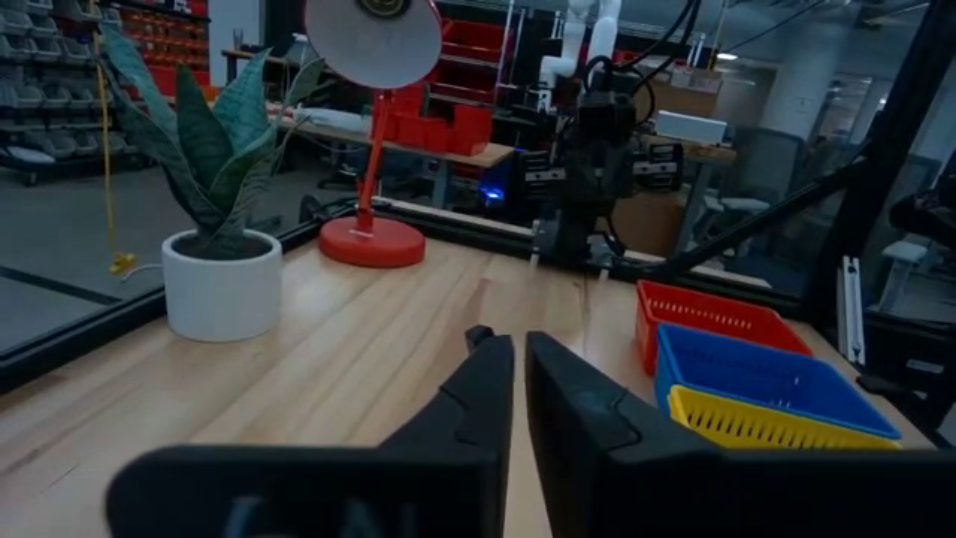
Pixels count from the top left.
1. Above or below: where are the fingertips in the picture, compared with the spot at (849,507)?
above
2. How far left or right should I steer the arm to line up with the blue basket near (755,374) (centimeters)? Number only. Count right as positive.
+24.1
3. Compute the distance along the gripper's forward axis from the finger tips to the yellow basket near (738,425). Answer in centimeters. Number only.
18.8
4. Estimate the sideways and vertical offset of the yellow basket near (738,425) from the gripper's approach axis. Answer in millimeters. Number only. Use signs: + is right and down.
[+171, +161]
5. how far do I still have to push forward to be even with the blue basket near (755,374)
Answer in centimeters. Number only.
29.0
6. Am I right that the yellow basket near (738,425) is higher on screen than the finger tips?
no
